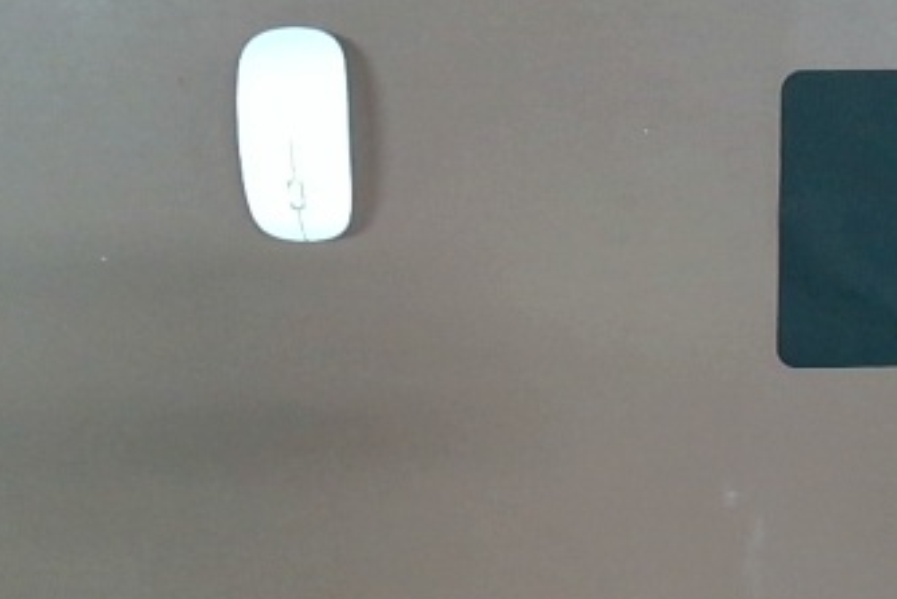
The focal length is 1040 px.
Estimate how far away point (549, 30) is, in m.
0.55
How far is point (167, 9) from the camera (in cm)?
54.7
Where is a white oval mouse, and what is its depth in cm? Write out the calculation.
Location: (294, 87)
Endpoints: (294, 28), (294, 240)
Apparent size = 240 − 28 = 212 px
Actual size ≈ 11.3 cm
Depth = focal length × actual size / apparent size = 1040 × 11.3 / 212 = 55.4 cm
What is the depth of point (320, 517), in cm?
60.8
